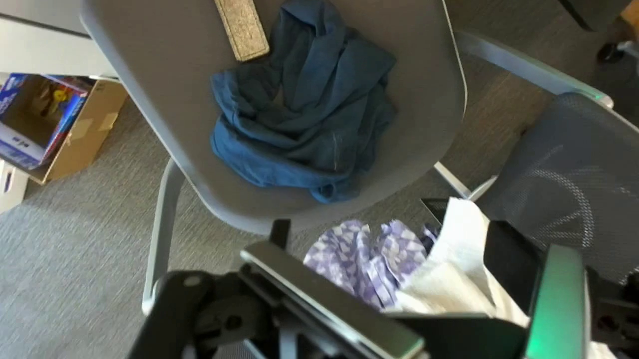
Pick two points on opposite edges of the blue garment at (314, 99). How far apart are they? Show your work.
Physical size ≈ 27.3 cm
Endpoints: (247, 179), (366, 40)
Size in pixels = √((366 − 247)² + (179 − 40)²) = 183 px
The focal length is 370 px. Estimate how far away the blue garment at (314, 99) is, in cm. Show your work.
Distance from the camera = focal length × physical size / size in pixels = 370 × 27.3 / 183 = 55.2 cm
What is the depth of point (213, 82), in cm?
53.9
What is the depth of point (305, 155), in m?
0.562
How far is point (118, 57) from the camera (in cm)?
52.2
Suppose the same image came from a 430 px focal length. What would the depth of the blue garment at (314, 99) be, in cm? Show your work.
Distance from the camera = focal length × physical size / size in pixels = 430 × 27.3 / 183 = 64.1 cm
